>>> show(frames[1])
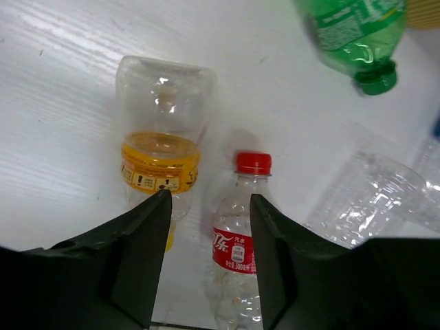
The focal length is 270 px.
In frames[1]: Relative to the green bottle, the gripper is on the left.
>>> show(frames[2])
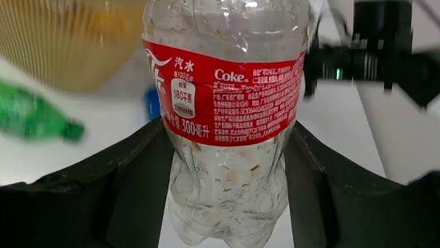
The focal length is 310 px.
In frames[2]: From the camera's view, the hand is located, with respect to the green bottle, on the right.
